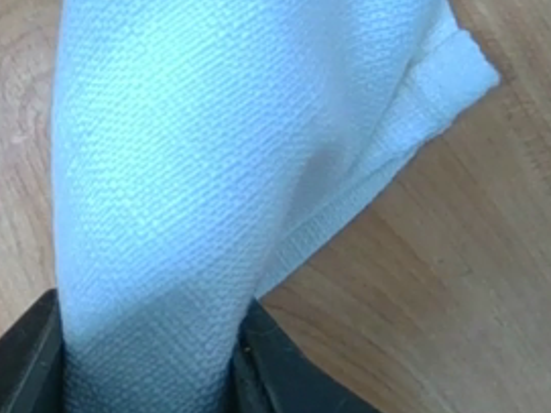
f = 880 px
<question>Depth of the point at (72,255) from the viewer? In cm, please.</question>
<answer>The point at (72,255) sits about 11.3 centimeters away.</answer>
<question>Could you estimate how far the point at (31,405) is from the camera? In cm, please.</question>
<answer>Approximately 9.1 centimeters.</answer>
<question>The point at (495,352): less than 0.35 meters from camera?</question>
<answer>Yes.</answer>
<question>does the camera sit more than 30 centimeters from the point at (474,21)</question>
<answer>No.</answer>
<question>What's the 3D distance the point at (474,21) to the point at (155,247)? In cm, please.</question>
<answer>~6.9 centimeters</answer>
